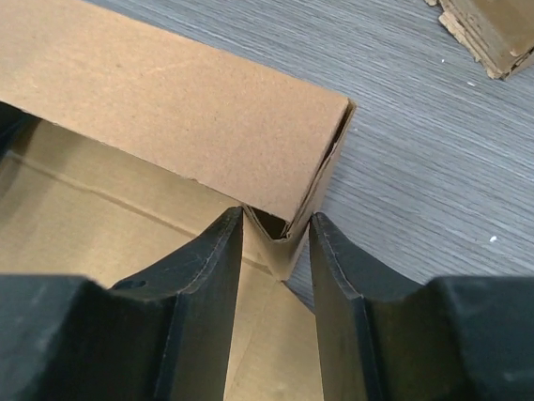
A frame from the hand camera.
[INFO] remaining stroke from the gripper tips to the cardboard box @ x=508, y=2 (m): 0.103
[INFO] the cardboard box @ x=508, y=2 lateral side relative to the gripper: right
